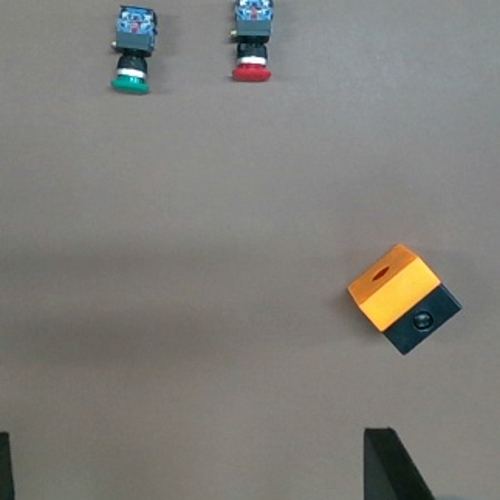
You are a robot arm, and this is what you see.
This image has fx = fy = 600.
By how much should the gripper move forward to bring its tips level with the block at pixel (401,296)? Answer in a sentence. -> Along the tool axis, the block at pixel (401,296) sits beyond the tool tip by 37.9 centimeters.
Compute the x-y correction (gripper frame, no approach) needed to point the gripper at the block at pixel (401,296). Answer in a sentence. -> The in-plane displacement from the gripper axis to the block at pixel (401,296) amounts to 17.3 centimeters to the right and 5.3 centimeters down.
